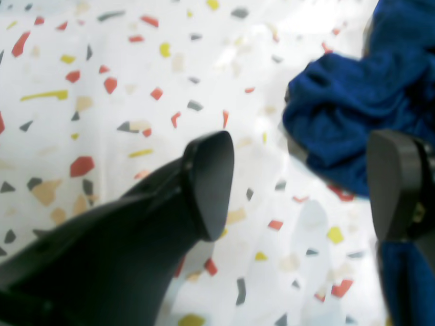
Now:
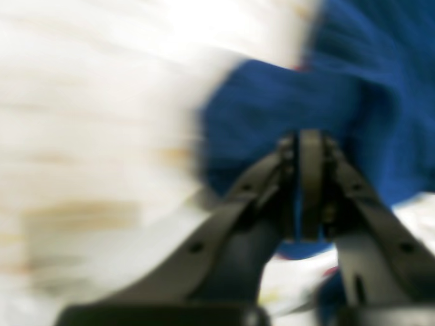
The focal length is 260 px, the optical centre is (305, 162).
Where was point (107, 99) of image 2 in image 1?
[239, 71]
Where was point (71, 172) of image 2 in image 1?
[215, 113]
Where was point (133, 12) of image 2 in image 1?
[258, 24]
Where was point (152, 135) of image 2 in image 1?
[263, 94]
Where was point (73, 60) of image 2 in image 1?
[224, 49]
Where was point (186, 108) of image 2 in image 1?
[286, 79]
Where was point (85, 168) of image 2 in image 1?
[222, 111]
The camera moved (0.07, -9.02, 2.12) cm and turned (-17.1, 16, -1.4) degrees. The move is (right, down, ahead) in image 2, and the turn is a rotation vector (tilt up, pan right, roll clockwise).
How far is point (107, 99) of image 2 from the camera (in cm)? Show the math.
Match in image 1: (239, 71)
Lens distortion: small
Without the rotation = (239, 71) rotated by (17.1, -16, 1.4) degrees = (135, -55)
Shift in y = -55 − 99 = -154 px
Pixels from centre = -55 − 162 = -217 px
Depth = (focal length × move down − pixels from centre × move ahead) ÷ shift = (260 × (-9.02) − (-217) × 2.12) ÷ (-154) = (-2345.2 − (-460.04)) ÷ (-154) = -1885.16 ÷ (-154) = 12.2 cm
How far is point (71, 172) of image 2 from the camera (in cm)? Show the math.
Match in image 1: (215, 113)
Lens distortion: small
Without the rotation = (215, 113) rotated by (17.1, -16, 1.4) degrees = (106, 4)
Shift in y = 4 − 172 = -168 px
Pixels from centre = 4 − 162 = -158 px
Depth = (focal length × move down − pixels from centre × move ahead) ÷ shift = (260 × (-9.02) − (-158) × 2.12) ÷ (-168) = (-2345.2 − (-334.96)) ÷ (-168) = -2010.24 ÷ (-168) = 12.0 cm
